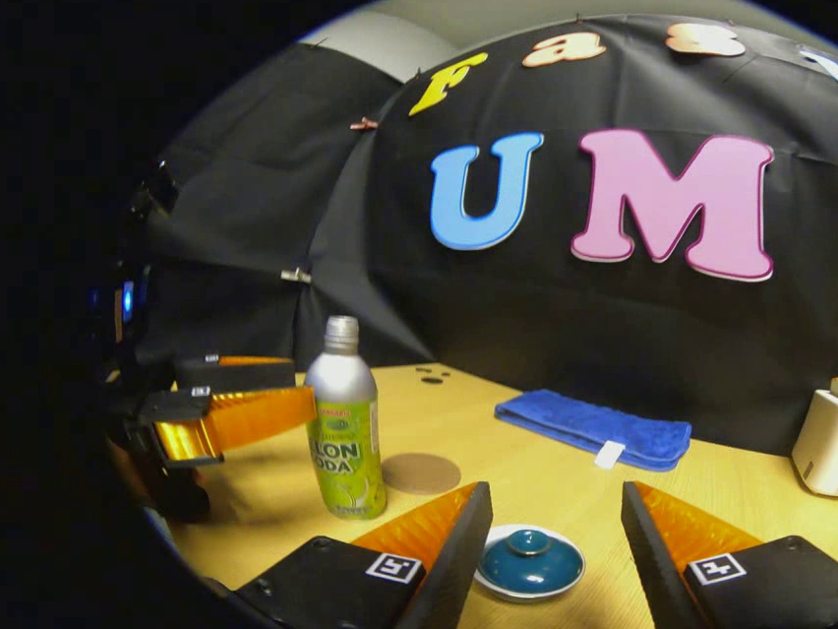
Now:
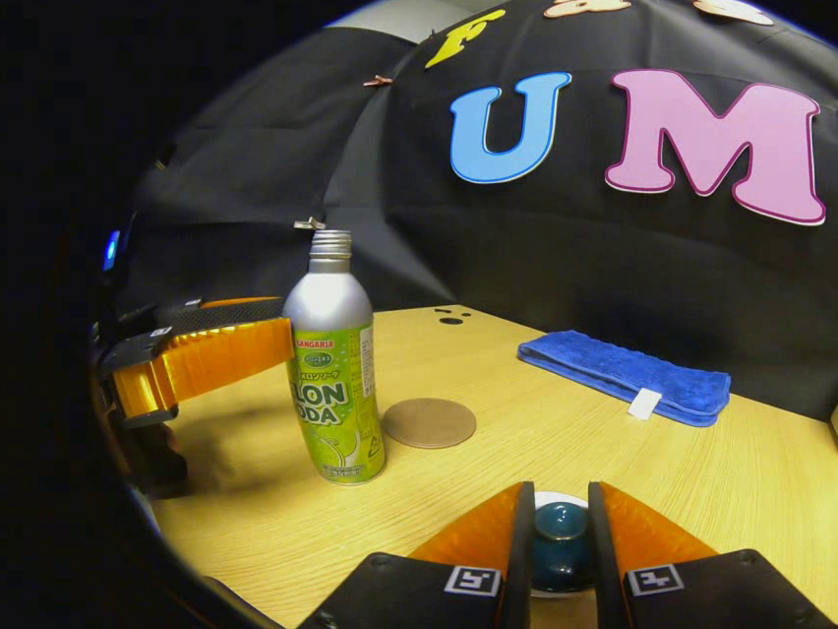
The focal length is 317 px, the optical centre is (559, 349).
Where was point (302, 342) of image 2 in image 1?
[325, 410]
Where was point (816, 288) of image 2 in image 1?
[767, 338]
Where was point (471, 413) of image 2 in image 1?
[456, 466]
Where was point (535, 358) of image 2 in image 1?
[511, 417]
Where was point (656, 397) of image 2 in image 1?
[620, 448]
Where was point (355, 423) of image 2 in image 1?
[365, 473]
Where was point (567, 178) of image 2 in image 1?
[537, 246]
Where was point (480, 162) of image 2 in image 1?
[458, 227]
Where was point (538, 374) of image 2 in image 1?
[514, 432]
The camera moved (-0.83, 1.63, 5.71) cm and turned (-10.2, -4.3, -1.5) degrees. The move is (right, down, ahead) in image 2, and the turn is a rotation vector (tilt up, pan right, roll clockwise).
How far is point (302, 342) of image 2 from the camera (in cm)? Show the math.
In image 1: (325, 410)
Lens distortion: too large to triangulate
Estimated depth ≈ 13.6 cm
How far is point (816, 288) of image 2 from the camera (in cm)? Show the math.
In image 1: (767, 338)
Lens distortion: too large to triangulate
Estimated depth ≈ 35.1 cm
